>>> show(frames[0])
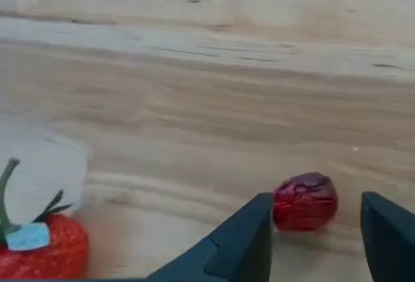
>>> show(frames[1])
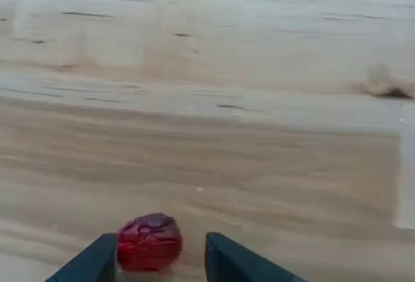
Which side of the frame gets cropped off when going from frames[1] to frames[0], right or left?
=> right
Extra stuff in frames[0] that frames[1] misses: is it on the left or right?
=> left
